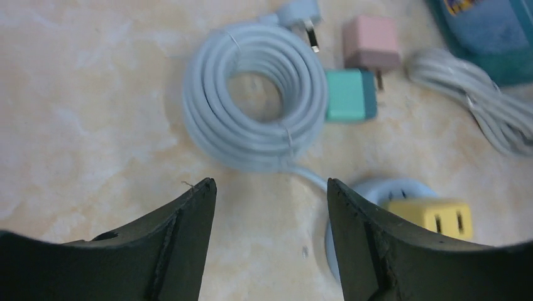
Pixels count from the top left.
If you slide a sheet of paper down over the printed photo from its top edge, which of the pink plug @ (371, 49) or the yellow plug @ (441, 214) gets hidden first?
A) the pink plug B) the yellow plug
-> A
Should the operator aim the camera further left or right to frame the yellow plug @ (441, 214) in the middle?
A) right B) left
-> A
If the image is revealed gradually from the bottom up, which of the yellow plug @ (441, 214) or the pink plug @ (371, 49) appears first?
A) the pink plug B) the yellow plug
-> B
